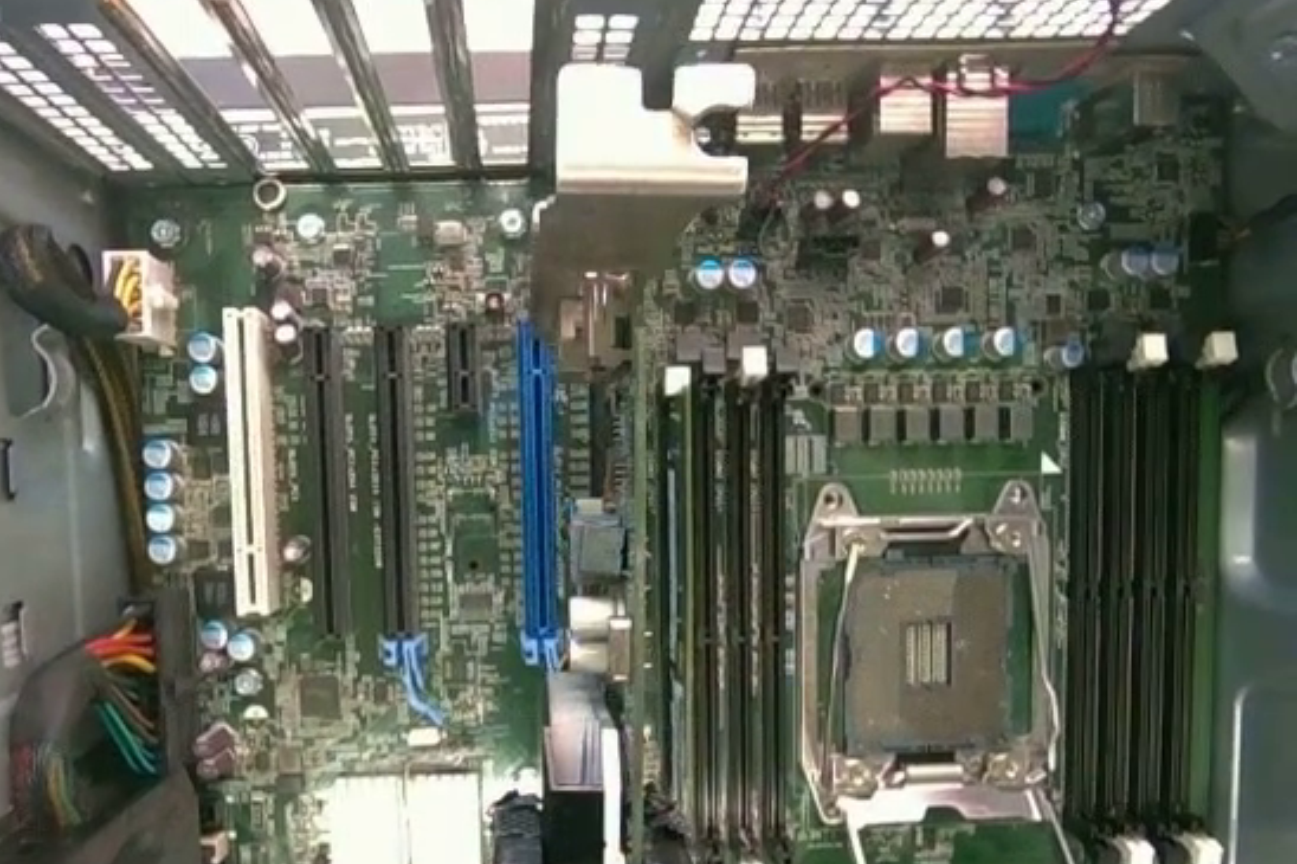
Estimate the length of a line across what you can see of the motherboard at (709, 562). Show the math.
True size: about 31.3 cm
Opposite edges: (158, 569), (1207, 556)
Size in the image = sqrt((1207 - 158)^2 + (569 - 556)^2) = 1049 px
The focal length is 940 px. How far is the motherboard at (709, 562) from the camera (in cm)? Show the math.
Depth = focal length * true size / size in the image = 940 * 31.3 / 1049 = 28.0 cm
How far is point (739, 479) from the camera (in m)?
0.272
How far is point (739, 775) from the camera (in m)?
0.278
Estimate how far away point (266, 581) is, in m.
0.262
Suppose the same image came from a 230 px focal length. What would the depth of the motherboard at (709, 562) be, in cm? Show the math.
Depth = focal length * true size / size in the image = 230 * 31.3 / 1049 = 6.9 cm
